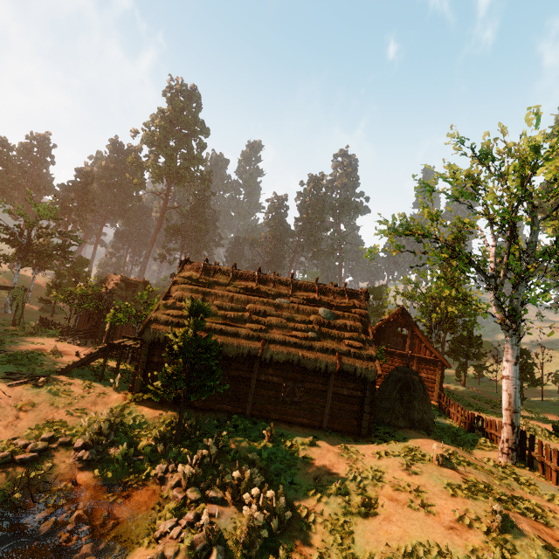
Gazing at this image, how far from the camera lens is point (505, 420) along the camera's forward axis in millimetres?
12594

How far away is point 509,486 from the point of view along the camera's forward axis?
9.97 m

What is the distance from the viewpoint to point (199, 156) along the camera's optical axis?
65.5 meters

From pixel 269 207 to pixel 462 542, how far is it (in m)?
77.5

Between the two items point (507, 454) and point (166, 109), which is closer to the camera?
point (507, 454)

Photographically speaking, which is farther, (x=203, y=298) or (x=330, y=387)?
(x=203, y=298)

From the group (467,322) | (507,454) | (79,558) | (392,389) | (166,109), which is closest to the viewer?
(79,558)

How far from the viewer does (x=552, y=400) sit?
34.9m

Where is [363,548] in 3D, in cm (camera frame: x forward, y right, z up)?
(771, 232, -743)

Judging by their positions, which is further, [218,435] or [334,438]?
[334,438]

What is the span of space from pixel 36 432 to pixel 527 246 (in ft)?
74.9

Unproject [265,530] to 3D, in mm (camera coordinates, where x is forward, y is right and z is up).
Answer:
(7688, -372, -6907)

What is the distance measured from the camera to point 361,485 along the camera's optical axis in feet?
31.9

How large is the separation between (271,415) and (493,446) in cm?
1111

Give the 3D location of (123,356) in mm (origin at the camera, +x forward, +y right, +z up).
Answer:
(21797, -12159, -6028)

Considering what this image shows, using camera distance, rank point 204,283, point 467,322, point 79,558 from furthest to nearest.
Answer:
point 467,322 → point 204,283 → point 79,558

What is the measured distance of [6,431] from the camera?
10555 mm

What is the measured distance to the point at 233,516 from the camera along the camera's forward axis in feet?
29.5

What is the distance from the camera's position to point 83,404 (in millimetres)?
13203

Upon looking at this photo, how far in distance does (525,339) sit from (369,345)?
89243mm

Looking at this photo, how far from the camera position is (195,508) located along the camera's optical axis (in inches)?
358

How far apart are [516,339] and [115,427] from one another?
60.3ft

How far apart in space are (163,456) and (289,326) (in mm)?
8228
